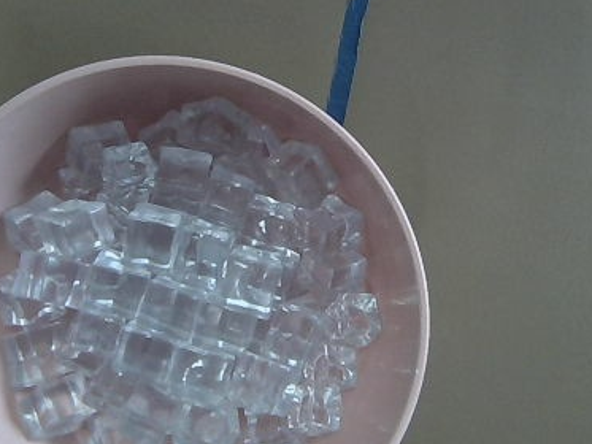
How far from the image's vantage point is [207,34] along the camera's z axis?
0.36 m

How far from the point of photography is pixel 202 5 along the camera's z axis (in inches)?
14.26

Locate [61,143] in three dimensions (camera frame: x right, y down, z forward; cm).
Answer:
(-10.3, -3.5, 32.5)

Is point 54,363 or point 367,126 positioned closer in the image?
point 54,363

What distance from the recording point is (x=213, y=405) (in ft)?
1.09

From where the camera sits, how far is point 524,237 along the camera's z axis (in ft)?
1.21

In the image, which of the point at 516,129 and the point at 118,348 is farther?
the point at 516,129

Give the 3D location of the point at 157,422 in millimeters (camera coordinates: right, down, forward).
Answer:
(-61, 89, 334)

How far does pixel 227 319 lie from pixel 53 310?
0.08 m

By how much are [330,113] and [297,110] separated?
0.09 meters

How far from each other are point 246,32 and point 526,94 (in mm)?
143

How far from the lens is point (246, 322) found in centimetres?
32.1

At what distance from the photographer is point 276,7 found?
361 millimetres

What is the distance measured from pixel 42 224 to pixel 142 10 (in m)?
0.12

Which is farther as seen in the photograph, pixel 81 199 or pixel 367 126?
pixel 367 126

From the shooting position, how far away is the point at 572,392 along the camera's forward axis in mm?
377

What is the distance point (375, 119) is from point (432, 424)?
159 mm

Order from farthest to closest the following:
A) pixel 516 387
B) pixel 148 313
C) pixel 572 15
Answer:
pixel 516 387
pixel 572 15
pixel 148 313

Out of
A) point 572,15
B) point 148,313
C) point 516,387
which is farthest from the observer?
point 516,387

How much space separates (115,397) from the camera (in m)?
0.33

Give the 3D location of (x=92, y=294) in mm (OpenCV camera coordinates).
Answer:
(-87, 31, 321)

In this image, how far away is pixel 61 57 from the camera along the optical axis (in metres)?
0.37

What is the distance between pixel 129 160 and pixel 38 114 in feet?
0.14
